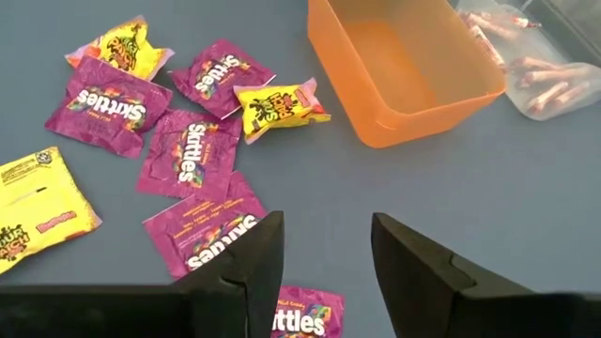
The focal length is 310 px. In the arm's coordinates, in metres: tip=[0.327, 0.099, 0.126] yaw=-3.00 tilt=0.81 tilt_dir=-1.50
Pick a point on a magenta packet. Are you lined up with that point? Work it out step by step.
Magenta packet: pixel (114, 104)
Going straight down, the gripper lands at: (301, 272)
Offset right in the picture ≈ -0.162 m
Offset up in the picture ≈ 0.128 m
Picture right, in the arm's axes = (cos(yaw), sin(yaw)) = (cos(-3.00), sin(-3.00)) = (-0.990, -0.141)
Picture up, in the arm's axes = (-sin(yaw), cos(yaw)) = (0.141, -0.990)
Move = offset right × picture right + offset up × picture up = -0.162 × (-0.990, -0.141) + 0.128 × (0.141, -0.990) = (0.178, -0.104) m
Target = tip + move = (0.327, 0.099) + (0.178, -0.104) = (0.505, -0.005) m
Length of the move = √(0.178² + (-0.104)²) = 0.206 m
Lined up (within 0.02 m)? 0.206 ≥ 0.02, so no
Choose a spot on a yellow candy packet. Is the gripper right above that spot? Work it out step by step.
Yellow candy packet: pixel (47, 212)
Going straight down, the gripper lands at: (301, 272)
Offset right in the picture ≈ -0.182 m
Offset up in the picture ≈ 0.034 m
Picture right, in the arm's axes = (cos(yaw), sin(yaw)) = (cos(-3.00), sin(-3.00)) = (-0.990, -0.141)
Picture up, in the arm's axes = (-sin(yaw), cos(yaw)) = (0.141, -0.990)
Move = offset right × picture right + offset up × picture up = -0.182 × (-0.990, -0.141) + 0.034 × (0.141, -0.990) = (0.185, -0.008) m
Target = tip + move = (0.327, 0.099) + (0.185, -0.008) = (0.512, 0.091) m
Length of the move = √(0.185² + (-0.008)²) = 0.185 m
Lined up (within 0.02 m)? 0.185 ≥ 0.02, so no
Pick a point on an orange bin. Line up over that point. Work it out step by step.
Orange bin: pixel (416, 78)
Going straight down, the gripper lands at: (301, 272)
Offset right in the picture ≈ 0.126 m
Offset up in the picture ≈ 0.208 m
Picture right, in the arm's axes = (cos(yaw), sin(yaw)) = (cos(-3.00), sin(-3.00)) = (-0.990, -0.141)
Picture up, in the arm's axes = (-sin(yaw), cos(yaw)) = (0.141, -0.990)
Move = offset right × picture right + offset up × picture up = 0.126 × (-0.990, -0.141) + 0.208 × (0.141, -0.990) = (-0.095, -0.224) m
Target = tip + move = (0.327, 0.099) + (-0.095, -0.224) = (0.232, -0.125) m
Length of the move = √((-0.095)² + (-0.224)²) = 0.243 m
Already lined up (within 0.02 m)? 0.243 ≥ 0.02, so no
